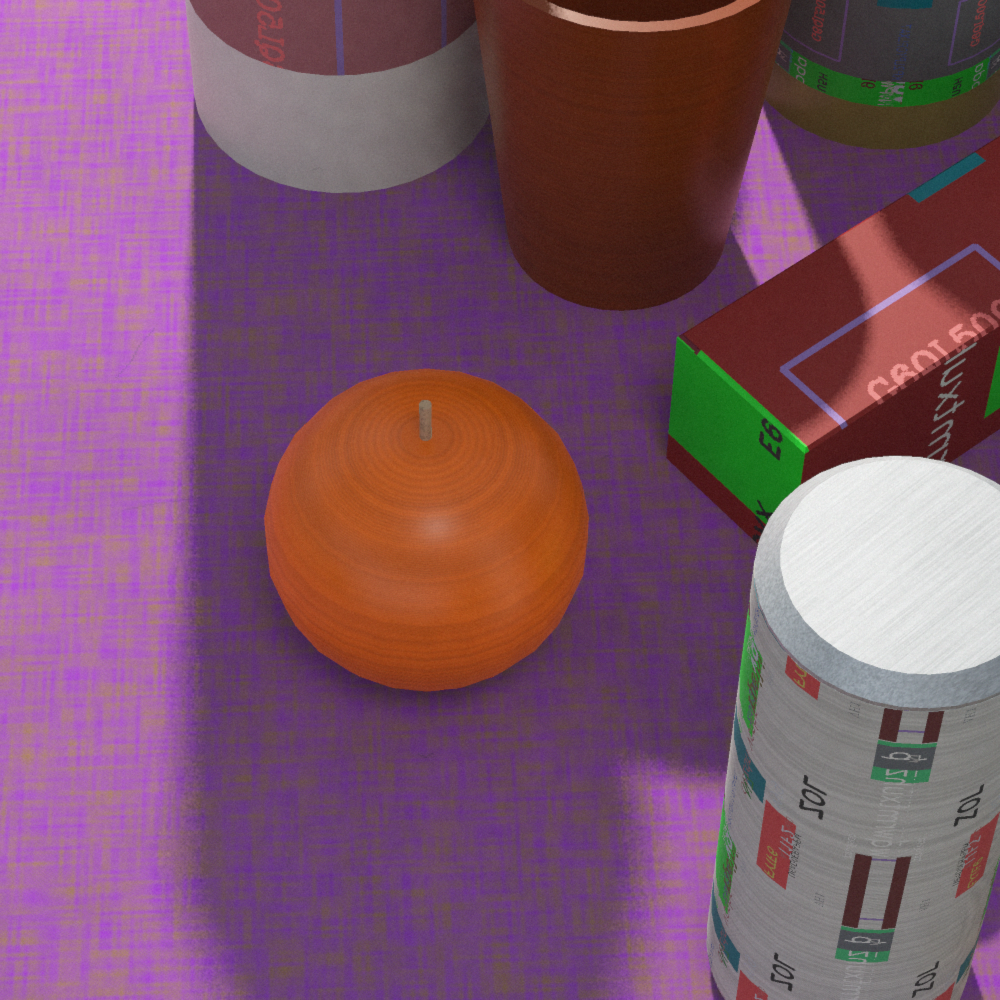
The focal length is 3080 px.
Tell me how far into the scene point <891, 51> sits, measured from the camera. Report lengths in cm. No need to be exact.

roughly 74 cm

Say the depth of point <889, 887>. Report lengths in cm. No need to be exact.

roughly 55 cm

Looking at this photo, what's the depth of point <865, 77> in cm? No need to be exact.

roughly 75 cm

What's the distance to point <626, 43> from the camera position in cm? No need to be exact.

roughly 65 cm

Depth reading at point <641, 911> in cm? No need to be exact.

roughly 63 cm

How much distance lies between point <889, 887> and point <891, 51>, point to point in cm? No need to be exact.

roughly 26 cm

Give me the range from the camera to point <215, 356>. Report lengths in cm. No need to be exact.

roughly 72 cm

